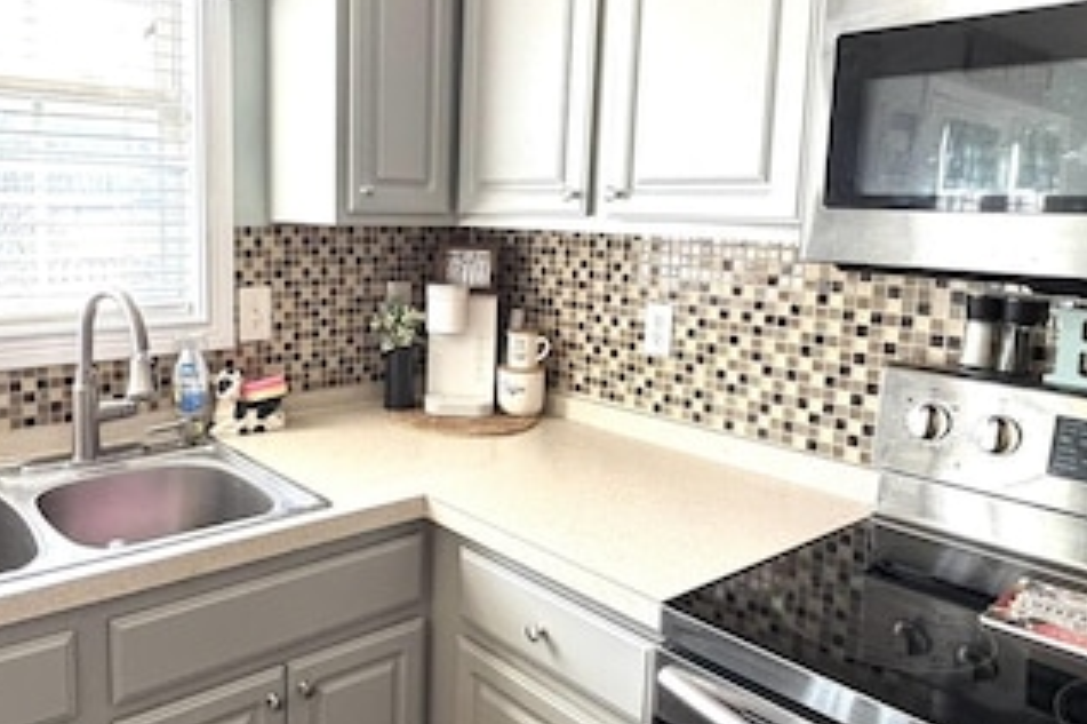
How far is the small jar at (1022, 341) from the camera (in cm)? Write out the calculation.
Endpoints: (1026, 293), (1015, 378)
Physical size: about 13.1 cm
Apparent size = sqrt((1026 - 1015)^2 + (378 - 293)^2) = 86 px
Focal length: about 910 px
Distance = focal length * physical size / apparent size = 910 * 13.1 / 86 = 138.6 cm
